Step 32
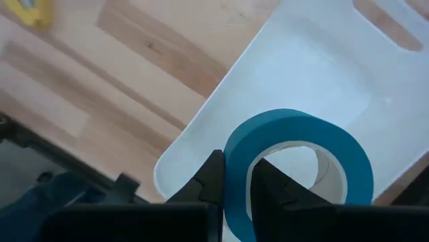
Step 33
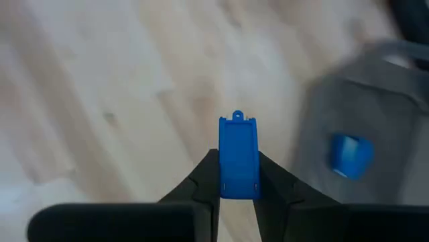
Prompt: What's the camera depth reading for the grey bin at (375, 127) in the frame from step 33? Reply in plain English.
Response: Measured from the camera, the grey bin at (375, 127) in the frame from step 33 is 0.223 m away.

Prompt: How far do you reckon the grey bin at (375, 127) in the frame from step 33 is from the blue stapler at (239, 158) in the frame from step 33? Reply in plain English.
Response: Going straight from the grey bin at (375, 127) in the frame from step 33 to the blue stapler at (239, 158) in the frame from step 33 covers 0.205 m.

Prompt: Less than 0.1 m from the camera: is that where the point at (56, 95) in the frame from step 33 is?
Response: no

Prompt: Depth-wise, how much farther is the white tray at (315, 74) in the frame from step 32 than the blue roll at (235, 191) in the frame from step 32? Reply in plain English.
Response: Depth-wise, the white tray at (315, 74) in the frame from step 32 exceeds the blue roll at (235, 191) in the frame from step 32 by 0.125 m.

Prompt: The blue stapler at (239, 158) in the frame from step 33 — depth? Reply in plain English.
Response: As far as I can tell, the blue stapler at (239, 158) in the frame from step 33 is 0.089 m from the camera.

